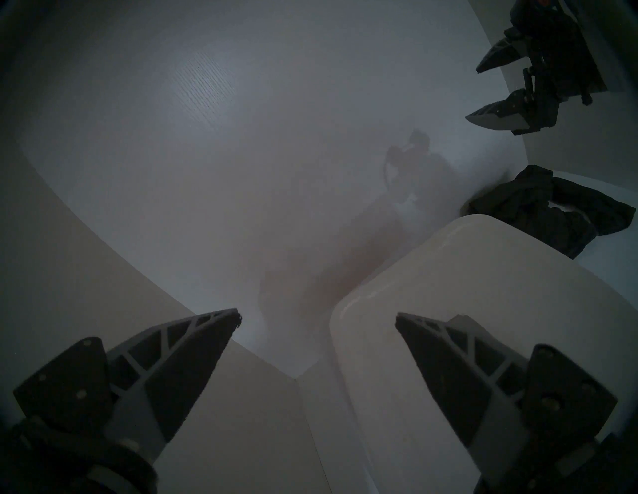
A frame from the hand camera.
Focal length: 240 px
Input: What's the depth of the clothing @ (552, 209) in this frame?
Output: around 45.4 centimeters
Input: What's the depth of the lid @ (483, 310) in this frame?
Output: around 25.9 centimeters
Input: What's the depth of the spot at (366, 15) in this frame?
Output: around 38.8 centimeters
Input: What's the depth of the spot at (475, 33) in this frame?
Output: around 45.7 centimeters
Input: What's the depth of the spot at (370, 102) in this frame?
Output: around 45.6 centimeters
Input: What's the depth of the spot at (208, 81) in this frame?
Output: around 35.8 centimeters
